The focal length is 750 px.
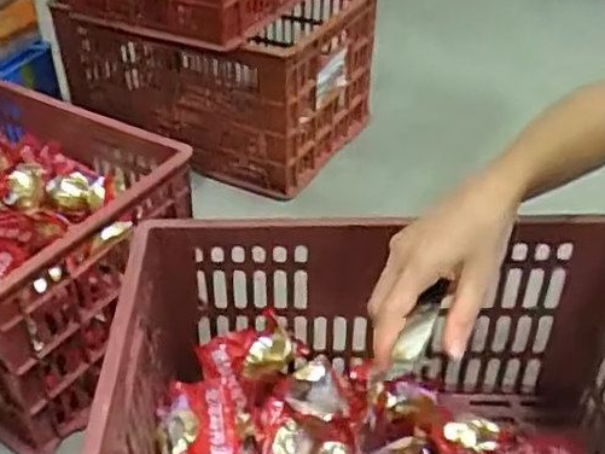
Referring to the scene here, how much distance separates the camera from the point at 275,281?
0.758 meters

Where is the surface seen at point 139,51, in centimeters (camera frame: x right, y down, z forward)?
(-26.2, -28.2, 119.6)

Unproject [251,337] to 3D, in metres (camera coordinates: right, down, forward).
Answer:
(-0.051, 0.110, 0.749)

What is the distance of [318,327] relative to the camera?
2.622 feet

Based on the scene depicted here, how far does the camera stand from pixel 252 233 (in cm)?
71.4

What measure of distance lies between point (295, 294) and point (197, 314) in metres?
0.117

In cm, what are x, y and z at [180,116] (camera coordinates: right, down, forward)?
(-20.4, -18.5, 124.9)

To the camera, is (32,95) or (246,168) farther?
(246,168)

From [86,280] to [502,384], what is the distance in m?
0.464

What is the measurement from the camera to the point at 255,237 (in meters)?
0.718

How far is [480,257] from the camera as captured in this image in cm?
53.7

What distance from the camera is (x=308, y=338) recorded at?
811 mm

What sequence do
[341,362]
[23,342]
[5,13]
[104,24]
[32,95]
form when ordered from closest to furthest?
[23,342]
[341,362]
[32,95]
[104,24]
[5,13]

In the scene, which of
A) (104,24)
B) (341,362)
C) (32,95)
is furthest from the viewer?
(104,24)

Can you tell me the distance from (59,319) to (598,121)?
0.516 m

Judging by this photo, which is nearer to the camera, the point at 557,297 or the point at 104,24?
the point at 557,297

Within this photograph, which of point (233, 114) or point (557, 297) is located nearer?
point (557, 297)

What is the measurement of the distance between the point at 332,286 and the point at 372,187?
0.533 metres

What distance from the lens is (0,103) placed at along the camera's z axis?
3.158 feet

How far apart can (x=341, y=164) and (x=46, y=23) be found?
0.537 meters

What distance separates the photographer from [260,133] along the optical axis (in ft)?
3.739

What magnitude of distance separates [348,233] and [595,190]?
2.169 ft

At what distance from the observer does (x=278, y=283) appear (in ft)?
2.492
